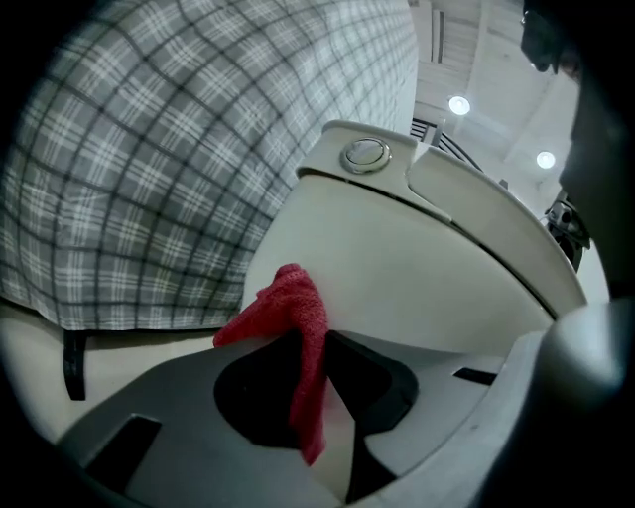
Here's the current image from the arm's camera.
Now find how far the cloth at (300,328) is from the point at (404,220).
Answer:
roughly 0.110 metres
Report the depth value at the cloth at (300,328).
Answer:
roughly 0.100 metres
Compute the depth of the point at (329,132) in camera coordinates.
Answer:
roughly 0.142 metres
